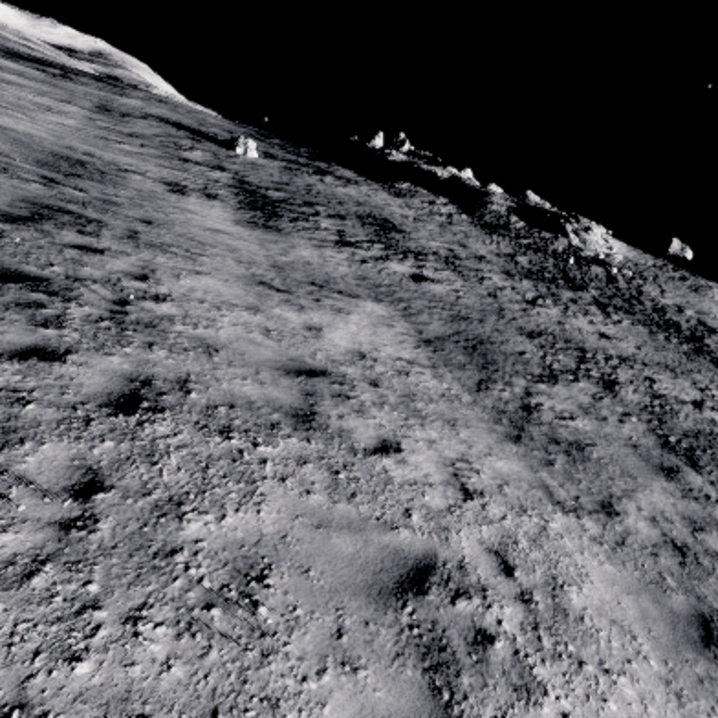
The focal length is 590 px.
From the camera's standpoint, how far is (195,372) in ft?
22.8

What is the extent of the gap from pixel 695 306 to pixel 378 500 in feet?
134

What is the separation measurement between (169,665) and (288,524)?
176cm

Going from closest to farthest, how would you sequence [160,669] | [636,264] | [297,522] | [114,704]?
1. [114,704]
2. [160,669]
3. [297,522]
4. [636,264]

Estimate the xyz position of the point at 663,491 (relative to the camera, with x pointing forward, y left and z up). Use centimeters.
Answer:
(1118, -564, -241)

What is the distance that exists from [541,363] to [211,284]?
9545 mm

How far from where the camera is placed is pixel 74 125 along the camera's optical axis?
72.9 ft

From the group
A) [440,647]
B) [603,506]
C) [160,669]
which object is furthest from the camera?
[603,506]

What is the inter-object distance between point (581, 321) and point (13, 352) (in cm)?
2214

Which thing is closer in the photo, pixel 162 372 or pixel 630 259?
pixel 162 372

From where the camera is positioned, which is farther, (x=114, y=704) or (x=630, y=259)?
(x=630, y=259)

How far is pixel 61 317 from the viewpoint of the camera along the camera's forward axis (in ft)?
22.0

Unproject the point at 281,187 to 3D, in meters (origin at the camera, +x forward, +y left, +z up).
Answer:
(27.72, 3.76, 8.34)

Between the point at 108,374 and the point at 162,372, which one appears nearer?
the point at 108,374

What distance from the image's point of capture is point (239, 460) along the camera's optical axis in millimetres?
5633

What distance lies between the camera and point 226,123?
53.6 m

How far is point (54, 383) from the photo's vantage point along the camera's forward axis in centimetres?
536

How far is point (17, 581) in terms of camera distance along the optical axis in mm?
3464

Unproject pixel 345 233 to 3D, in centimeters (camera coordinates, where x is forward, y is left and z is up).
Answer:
(2295, 55, 504)

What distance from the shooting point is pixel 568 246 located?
1737 inches

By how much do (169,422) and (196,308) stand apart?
3.76 meters

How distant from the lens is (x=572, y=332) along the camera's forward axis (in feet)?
69.2

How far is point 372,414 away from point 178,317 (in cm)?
312
